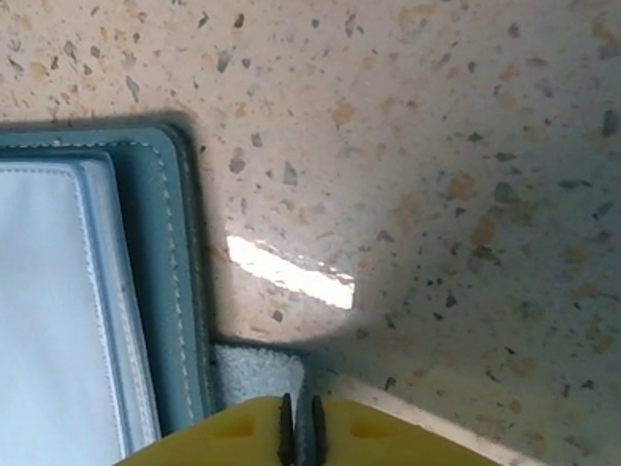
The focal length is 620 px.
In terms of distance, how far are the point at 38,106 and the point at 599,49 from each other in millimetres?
98

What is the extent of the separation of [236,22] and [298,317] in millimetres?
50

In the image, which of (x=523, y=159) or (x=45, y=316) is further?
(x=45, y=316)

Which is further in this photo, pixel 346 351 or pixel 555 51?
pixel 346 351

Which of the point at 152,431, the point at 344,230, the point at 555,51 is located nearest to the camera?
the point at 555,51

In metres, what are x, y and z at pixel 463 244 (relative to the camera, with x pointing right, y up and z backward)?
(0.022, -0.002, -0.091)

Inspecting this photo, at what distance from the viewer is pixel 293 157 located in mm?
98

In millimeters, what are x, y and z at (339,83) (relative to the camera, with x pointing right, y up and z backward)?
(4, 22, -90)

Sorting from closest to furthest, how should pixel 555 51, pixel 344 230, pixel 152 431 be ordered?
pixel 555 51, pixel 344 230, pixel 152 431

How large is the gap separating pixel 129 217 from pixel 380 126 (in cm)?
4.9

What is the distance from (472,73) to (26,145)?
0.086 meters

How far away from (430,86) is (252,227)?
0.038m

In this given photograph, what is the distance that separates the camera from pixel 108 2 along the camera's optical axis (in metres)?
0.103

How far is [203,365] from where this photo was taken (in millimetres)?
114

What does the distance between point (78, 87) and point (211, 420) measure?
0.216ft

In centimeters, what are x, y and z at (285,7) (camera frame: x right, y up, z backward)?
(-0.4, 3.3, -9.0)

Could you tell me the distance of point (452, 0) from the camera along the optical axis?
0.080 m

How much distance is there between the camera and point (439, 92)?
0.085 metres

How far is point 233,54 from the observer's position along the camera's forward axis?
0.316 ft

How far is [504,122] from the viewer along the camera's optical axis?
82mm

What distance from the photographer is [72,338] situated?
0.400ft

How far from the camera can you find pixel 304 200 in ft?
0.326

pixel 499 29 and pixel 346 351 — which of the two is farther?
pixel 346 351
